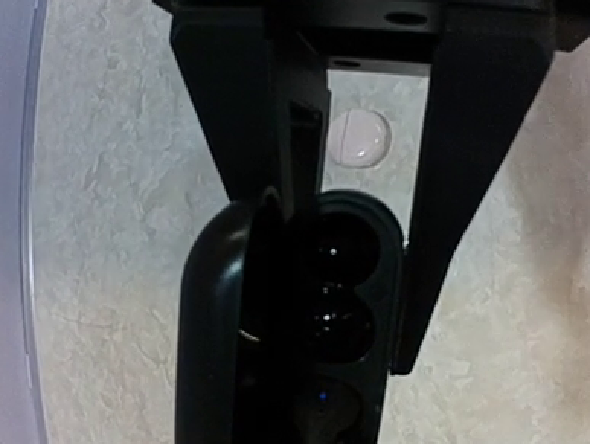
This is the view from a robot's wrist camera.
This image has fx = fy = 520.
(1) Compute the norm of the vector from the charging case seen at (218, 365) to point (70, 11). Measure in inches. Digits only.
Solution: 25.7
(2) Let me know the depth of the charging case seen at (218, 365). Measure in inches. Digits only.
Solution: 3.4
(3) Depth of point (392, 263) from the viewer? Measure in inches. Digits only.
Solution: 4.1
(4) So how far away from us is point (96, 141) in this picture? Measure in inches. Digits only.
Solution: 21.9
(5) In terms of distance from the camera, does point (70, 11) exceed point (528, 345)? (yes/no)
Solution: yes
